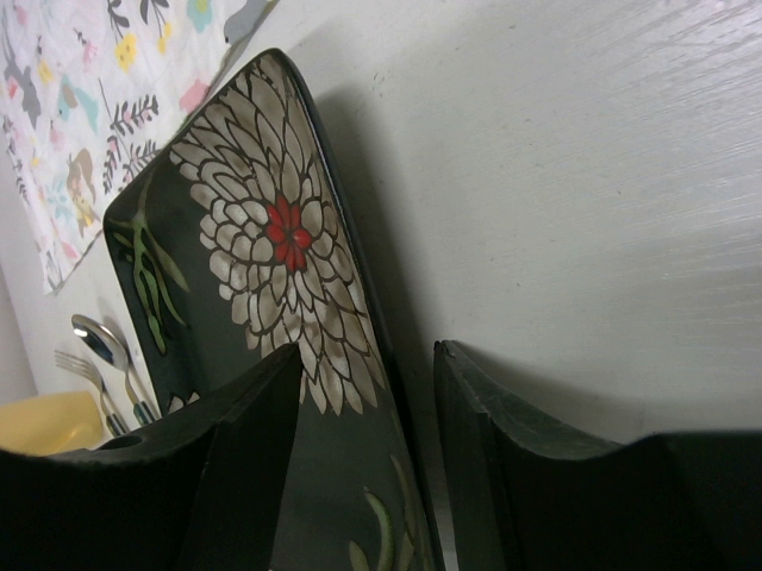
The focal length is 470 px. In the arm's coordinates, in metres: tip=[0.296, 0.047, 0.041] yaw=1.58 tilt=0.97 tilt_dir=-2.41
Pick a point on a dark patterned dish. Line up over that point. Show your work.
Dark patterned dish: at (233, 256)
Going straight down, the gripper lands at: (380, 345)
Offset right in the picture ≈ -0.091 m
Offset up in the picture ≈ 0.021 m
Picture right, in the arm's axes = (cos(yaw), sin(yaw)) = (cos(1.58), sin(1.58)) = (-0.009, 1.000)
Picture up, in the arm's axes = (-sin(yaw), cos(yaw)) = (-1.000, -0.009)
Move = offset right × picture right + offset up × picture up = -0.091 × (-0.009, 1.000) + 0.021 × (-1.000, -0.009) = (-0.020, -0.091) m
Target = tip + move = (0.296, 0.047) + (-0.020, -0.091) = (0.276, -0.044) m
Distance to move = √((-0.020)² + (-0.091)²) = 0.093 m
Lined up before the move (within 0.02 m)? 0.093 ≥ 0.02, so no
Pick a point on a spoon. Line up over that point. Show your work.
Spoon: at (104, 344)
Going straight down, the gripper lands at: (380, 345)
Offset right in the picture ≈ -0.305 m
Offset up in the picture ≈ -0.066 m
Picture right, in the arm's axes = (cos(yaw), sin(yaw)) = (cos(1.58), sin(1.58)) = (-0.009, 1.000)
Picture up, in the arm's axes = (-sin(yaw), cos(yaw)) = (-1.000, -0.009)
Move = offset right × picture right + offset up × picture up = -0.305 × (-0.009, 1.000) + (-0.066) × (-1.000, -0.009) = (0.069, -0.304) m
Target = tip + move = (0.296, 0.047) + (0.069, -0.304) = (0.365, -0.257) m
Distance to move = √(0.069² + (-0.304)²) = 0.312 m
Lined up before the move (within 0.02 m)? 0.312 ≥ 0.02, so no
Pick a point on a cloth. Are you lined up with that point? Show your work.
Cloth: at (104, 77)
Going straight down, the gripper lands at: (380, 345)
Offset right in the picture ≈ -0.232 m
Offset up in the picture ≈ 0.120 m
Picture right, in the arm's axes = (cos(yaw), sin(yaw)) = (cos(1.58), sin(1.58)) = (-0.009, 1.000)
Picture up, in the arm's axes = (-sin(yaw), cos(yaw)) = (-1.000, -0.009)
Move = offset right × picture right + offset up × picture up = -0.232 × (-0.009, 1.000) + 0.120 × (-1.000, -0.009) = (-0.118, -0.233) m
Target = tip + move = (0.296, 0.047) + (-0.118, -0.233) = (0.178, -0.186) m
Distance to move = √((-0.118)² + (-0.233)²) = 0.261 m
Lined up (within 0.02 m)? 0.261 ≥ 0.02, so no
